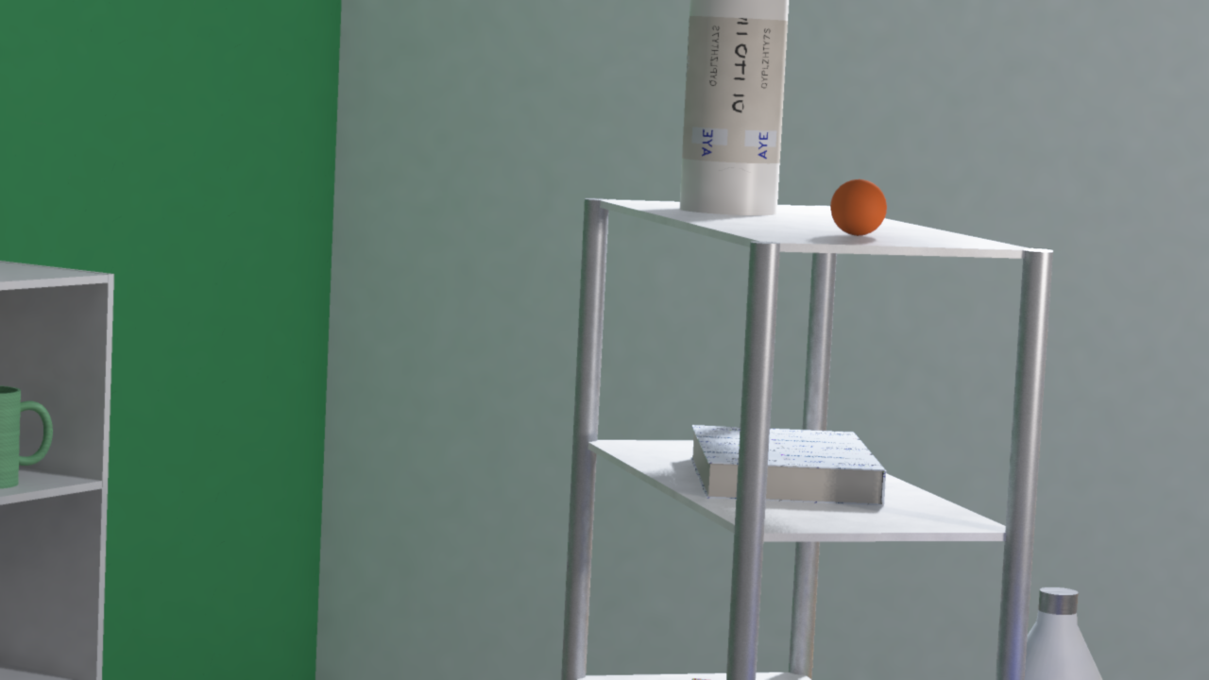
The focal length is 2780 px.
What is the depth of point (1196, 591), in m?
4.790
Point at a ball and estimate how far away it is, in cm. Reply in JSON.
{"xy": [858, 207], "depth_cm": 193.9}
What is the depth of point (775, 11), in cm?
212.3
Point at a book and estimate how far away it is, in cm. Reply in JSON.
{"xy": [793, 466], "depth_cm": 200.6}
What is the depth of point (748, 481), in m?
1.858
